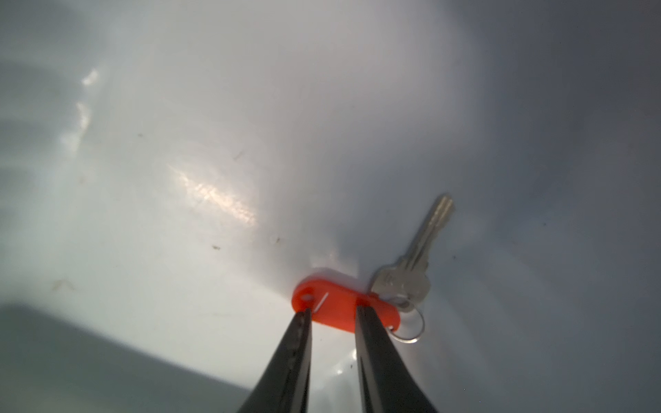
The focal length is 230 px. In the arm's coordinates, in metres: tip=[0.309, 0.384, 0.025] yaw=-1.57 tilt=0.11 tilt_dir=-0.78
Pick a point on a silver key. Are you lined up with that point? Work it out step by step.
Silver key: at (400, 280)
Spot straight below the gripper: (340, 321)
Gap right in the image ≈ 0.024 m
Gap up in the image ≈ 0.019 m
Image right, in the arm's axes = (cos(yaw), sin(yaw)) = (cos(-1.57), sin(-1.57)) = (0.001, -1.000)
Image up, in the arm's axes = (-sin(yaw), cos(yaw)) = (1.000, 0.001)
Move = gap right × image right + gap up × image up = 0.024 × (0.001, -1.000) + 0.019 × (1.000, 0.001) = (0.019, -0.024) m
Target = tip + move = (0.309, 0.384) + (0.019, -0.024) = (0.328, 0.360) m
Length of the move = √(0.019² + (-0.024)²) = 0.031 m
Lined up (within 0.02 m)? 0.031 ≥ 0.02, so no
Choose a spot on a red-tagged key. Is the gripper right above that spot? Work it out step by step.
Red-tagged key: at (334, 302)
Spot straight below the gripper: (340, 321)
Gap right in the image ≈ -0.003 m
Gap up in the image ≈ 0.010 m
Image right, in the arm's axes = (cos(yaw), sin(yaw)) = (cos(-1.57), sin(-1.57)) = (0.001, -1.000)
Image up, in the arm's axes = (-sin(yaw), cos(yaw)) = (1.000, 0.001)
Move = gap right × image right + gap up × image up = -0.003 × (0.001, -1.000) + 0.010 × (1.000, 0.001) = (0.010, 0.003) m
Target = tip + move = (0.309, 0.384) + (0.010, 0.003) = (0.319, 0.387) m
Length of the move = √(0.010² + 0.003²) = 0.010 m
Lined up (within 0.02 m)? 0.010 < 0.02, so yes
